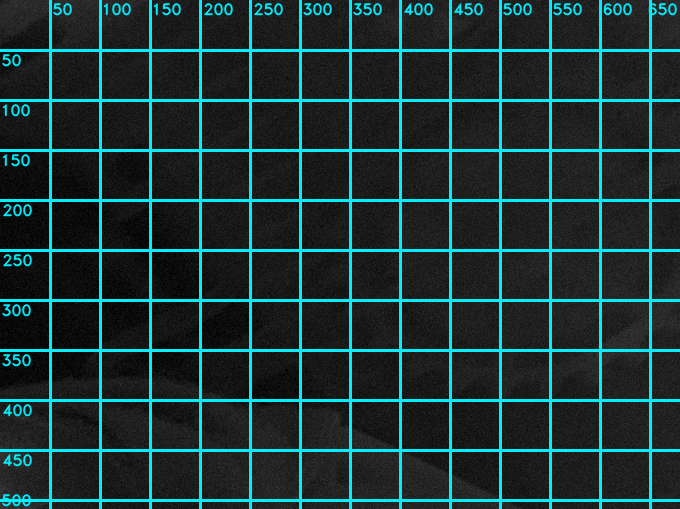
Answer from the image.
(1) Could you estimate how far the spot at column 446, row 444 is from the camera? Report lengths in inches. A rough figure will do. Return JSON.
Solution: {"value_in": 30}
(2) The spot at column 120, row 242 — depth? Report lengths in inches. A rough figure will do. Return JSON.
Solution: {"value_in": 26}
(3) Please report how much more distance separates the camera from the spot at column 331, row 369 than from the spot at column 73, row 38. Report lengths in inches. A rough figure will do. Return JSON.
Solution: {"value_in": 6}
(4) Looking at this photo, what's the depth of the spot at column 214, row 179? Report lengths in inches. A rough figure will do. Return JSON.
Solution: {"value_in": 25}
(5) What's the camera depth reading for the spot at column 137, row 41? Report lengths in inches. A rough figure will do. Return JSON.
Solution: {"value_in": 23}
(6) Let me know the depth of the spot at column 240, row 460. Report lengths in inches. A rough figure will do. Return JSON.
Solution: {"value_in": 3}
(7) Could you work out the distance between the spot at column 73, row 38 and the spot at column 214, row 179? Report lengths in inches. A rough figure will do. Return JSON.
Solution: {"value_in": 5}
